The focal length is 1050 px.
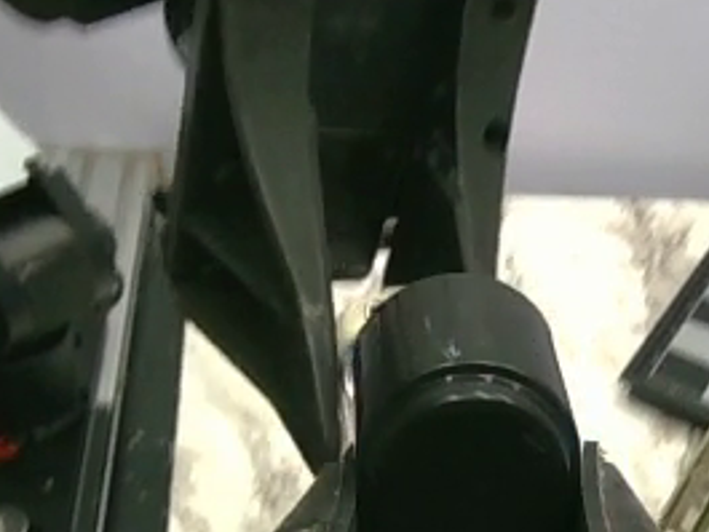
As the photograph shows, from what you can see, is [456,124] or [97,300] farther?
[97,300]

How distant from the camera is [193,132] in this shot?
10.65 inches

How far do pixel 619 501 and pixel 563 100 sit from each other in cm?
74.9

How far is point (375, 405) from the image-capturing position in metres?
0.125

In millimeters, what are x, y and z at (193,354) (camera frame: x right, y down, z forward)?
(-98, 56, 673)

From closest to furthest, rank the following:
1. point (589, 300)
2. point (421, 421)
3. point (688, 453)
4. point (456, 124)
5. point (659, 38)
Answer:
point (421, 421), point (456, 124), point (688, 453), point (589, 300), point (659, 38)

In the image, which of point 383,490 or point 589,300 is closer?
point 383,490

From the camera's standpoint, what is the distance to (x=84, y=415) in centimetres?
61.7

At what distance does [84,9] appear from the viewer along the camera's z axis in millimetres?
362

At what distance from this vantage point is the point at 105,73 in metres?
0.825

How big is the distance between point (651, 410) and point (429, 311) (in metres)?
0.553

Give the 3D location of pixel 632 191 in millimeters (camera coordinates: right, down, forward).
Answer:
(241, -66, 896)

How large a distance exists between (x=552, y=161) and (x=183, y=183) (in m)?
0.635

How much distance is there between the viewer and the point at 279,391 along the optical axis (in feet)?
0.852

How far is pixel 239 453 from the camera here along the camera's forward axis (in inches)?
23.90

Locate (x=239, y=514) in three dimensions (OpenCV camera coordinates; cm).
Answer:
(-6.1, 13.3, 57.0)

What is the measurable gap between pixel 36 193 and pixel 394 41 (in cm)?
32.4

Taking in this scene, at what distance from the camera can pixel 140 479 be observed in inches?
23.24

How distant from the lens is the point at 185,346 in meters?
0.680

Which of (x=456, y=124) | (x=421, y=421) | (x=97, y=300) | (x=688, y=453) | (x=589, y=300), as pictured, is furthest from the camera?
(x=589, y=300)

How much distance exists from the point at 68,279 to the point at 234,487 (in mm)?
142

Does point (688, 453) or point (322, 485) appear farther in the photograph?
point (688, 453)

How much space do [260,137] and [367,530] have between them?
13.9 cm
